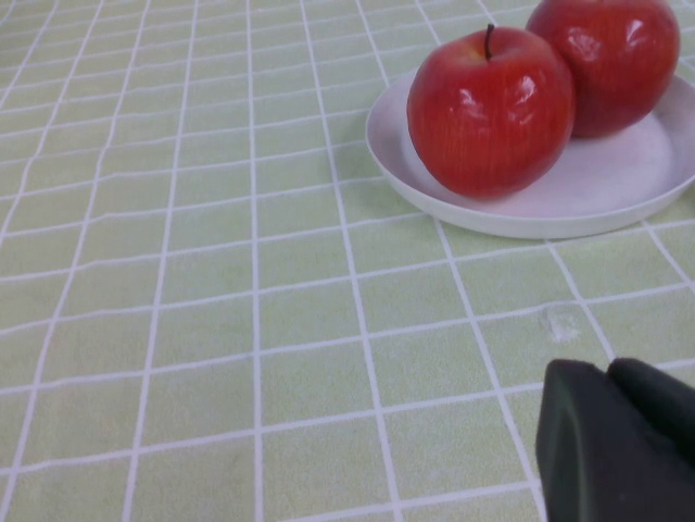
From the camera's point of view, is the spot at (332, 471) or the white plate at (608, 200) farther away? The white plate at (608, 200) lies farther out.
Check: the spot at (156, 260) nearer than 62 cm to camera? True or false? true
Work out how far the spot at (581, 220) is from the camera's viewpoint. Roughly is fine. Maybe 31 cm.
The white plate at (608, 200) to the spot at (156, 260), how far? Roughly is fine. About 24 cm.
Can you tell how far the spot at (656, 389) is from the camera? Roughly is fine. That's 10 cm.
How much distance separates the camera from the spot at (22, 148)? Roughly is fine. 45 cm.
